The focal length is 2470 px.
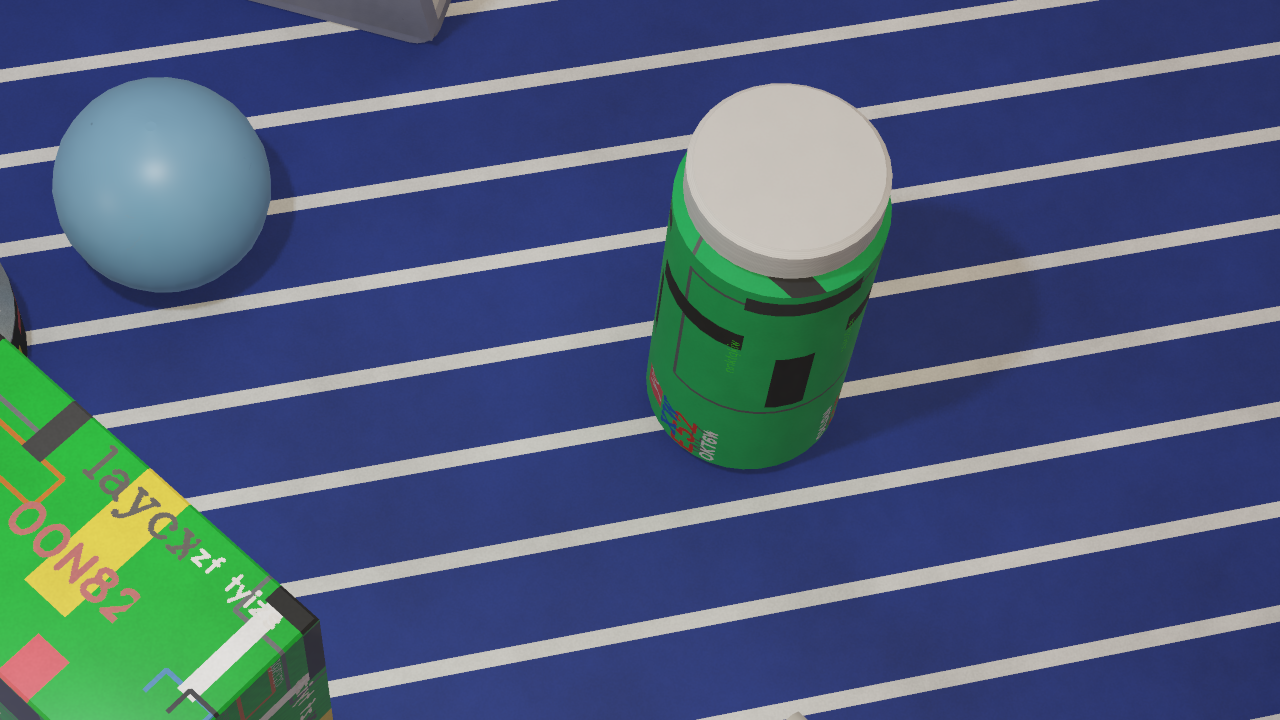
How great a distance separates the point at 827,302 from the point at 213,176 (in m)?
0.209

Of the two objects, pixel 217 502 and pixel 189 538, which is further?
pixel 217 502

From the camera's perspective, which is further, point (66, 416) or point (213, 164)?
point (213, 164)

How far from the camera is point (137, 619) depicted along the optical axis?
22.15 inches

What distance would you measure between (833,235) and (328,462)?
0.682ft

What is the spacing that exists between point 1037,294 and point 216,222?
28.6cm

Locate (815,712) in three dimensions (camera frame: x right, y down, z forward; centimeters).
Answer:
(5.6, 11.3, 79.3)

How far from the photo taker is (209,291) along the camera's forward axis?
850 millimetres

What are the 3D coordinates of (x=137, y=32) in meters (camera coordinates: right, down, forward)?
(-0.182, -0.119, 0.898)

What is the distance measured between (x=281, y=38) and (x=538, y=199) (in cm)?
11.5

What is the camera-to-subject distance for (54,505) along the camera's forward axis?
57.4cm

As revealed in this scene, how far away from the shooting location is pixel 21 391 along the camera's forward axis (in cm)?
58.7

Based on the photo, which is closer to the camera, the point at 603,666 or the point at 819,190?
the point at 819,190

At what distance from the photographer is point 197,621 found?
1.848 feet

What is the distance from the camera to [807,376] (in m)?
0.772

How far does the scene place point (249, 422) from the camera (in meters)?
0.828

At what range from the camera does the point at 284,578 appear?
2.635ft

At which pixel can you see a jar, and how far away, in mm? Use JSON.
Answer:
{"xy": [766, 273], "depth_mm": 715}
